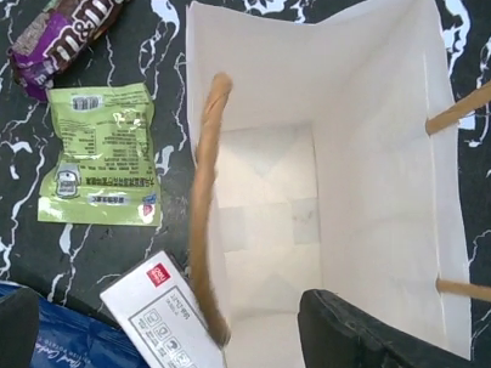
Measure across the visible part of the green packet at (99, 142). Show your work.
Actual span ~ 9.9 cm
Endpoints: (99, 88), (99, 222)
Span in pixels = 222 - 88 = 134 px
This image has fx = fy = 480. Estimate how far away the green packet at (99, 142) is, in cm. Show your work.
Distance from the camera = focal length * actual span / span in pixels = 480 * 9.9 / 134 = 35.5 cm
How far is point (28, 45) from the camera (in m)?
0.329
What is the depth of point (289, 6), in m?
0.362
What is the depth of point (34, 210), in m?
0.366
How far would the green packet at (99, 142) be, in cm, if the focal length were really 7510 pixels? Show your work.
Distance from the camera = focal length * actual span / span in pixels = 7510 * 9.9 / 134 = 554.8 cm
